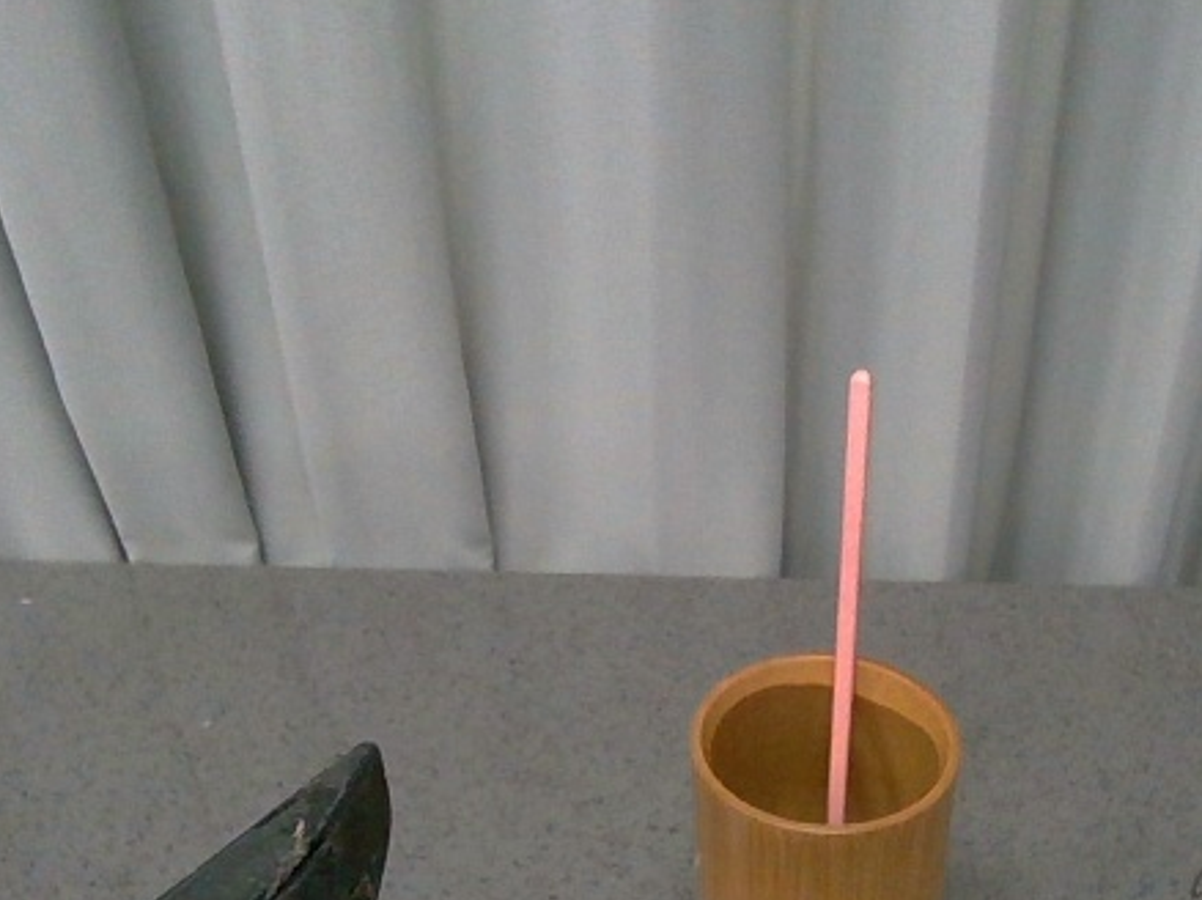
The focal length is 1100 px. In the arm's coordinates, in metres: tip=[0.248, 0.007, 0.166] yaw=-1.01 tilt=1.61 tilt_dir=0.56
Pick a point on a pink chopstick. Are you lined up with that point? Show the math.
Pink chopstick: at (846, 596)
Where the gripper would land, going straight down: below the image
Error right in the image ≈ 0.028 m
Error up in the image ≈ 0.230 m
Image right, in the arm's axes = (cos(yaw), sin(yaw)) = (cos(-1.01), sin(-1.01)) = (0.532, -0.847)
Image up, in the arm's axes = (-sin(yaw), cos(yaw)) = (0.847, 0.532)
Move = error right × image right + error up × image up = 0.028 × (0.532, -0.847) + 0.230 × (0.847, 0.532) = (0.210, 0.099) m
New position = tip + move = (0.248, 0.007) + (0.210, 0.099) = (0.458, 0.106) m
Distance to move = √(0.210² + 0.099²) = 0.232 m
Lined up (within 0.02 m)? 0.232 ≥ 0.02, so no
